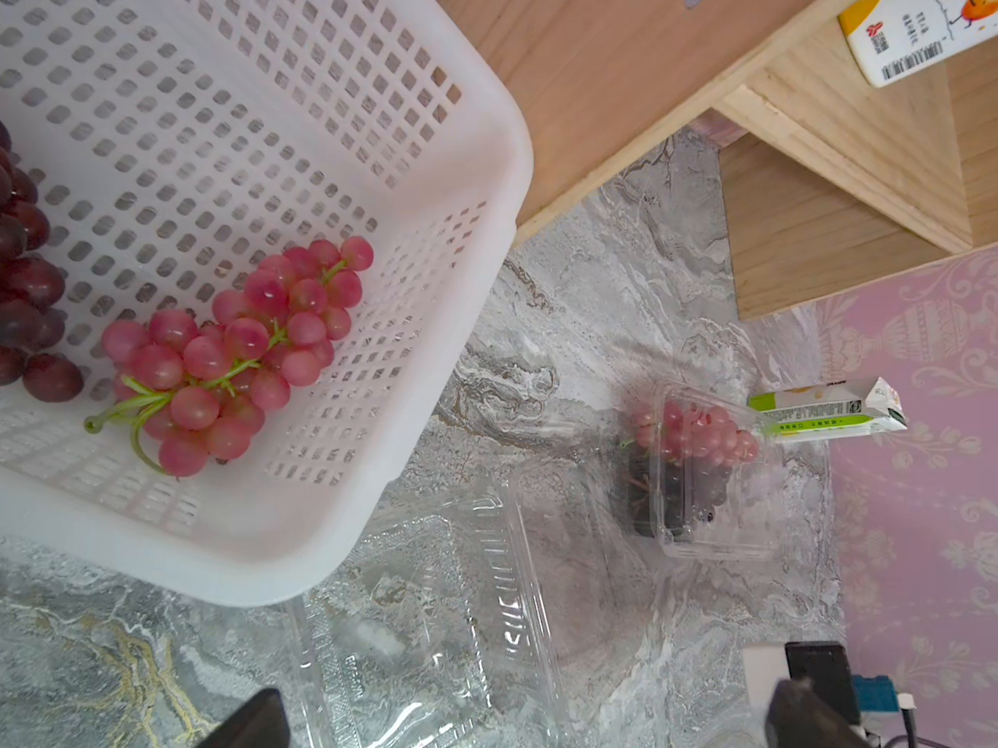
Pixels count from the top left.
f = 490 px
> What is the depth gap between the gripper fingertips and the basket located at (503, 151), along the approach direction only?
9 inches ahead.
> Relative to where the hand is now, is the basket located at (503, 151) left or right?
The basket located at (503, 151)? left.
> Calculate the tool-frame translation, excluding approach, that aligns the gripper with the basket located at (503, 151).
Shift 1 inch to the left and 4 inches up.
